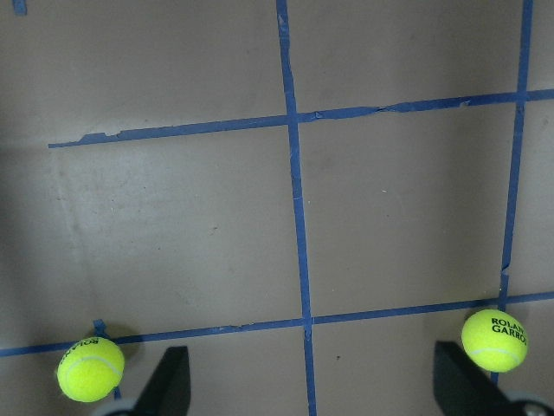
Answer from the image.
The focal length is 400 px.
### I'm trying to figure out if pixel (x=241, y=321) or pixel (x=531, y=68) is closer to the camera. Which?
Pixel (x=531, y=68).

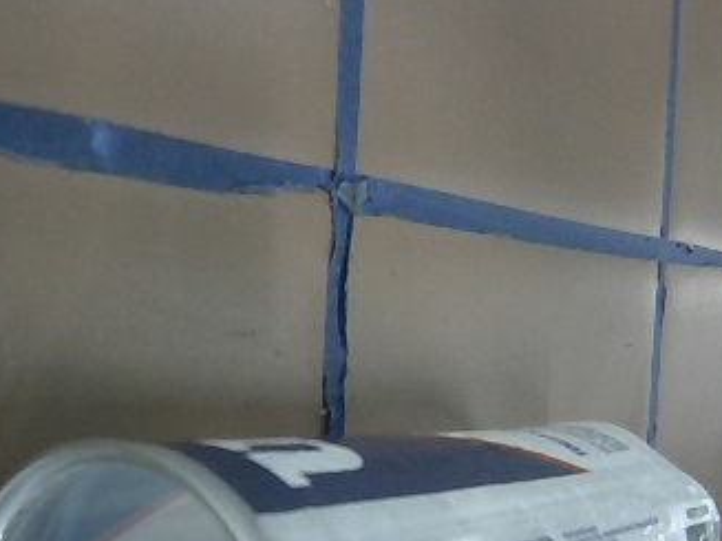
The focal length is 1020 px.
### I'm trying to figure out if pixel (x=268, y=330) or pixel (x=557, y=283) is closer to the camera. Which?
Pixel (x=268, y=330).

